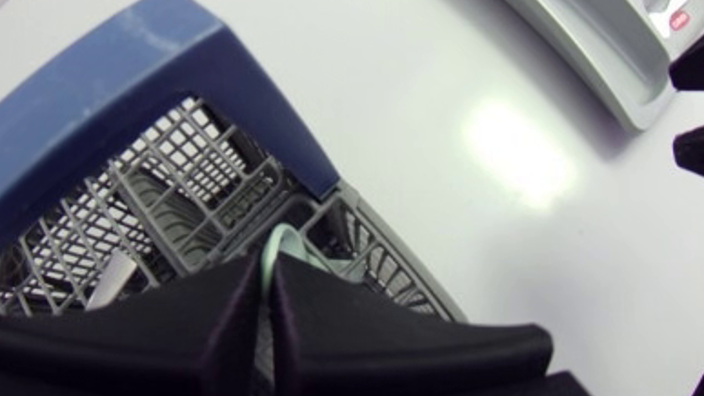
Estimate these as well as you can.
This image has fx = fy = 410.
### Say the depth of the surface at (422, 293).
12.1 cm

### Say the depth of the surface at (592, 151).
25.3 cm

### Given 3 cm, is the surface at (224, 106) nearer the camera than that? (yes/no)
no

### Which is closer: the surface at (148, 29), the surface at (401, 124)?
the surface at (148, 29)

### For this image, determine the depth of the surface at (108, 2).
32.0 cm

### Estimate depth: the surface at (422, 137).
26.3 cm

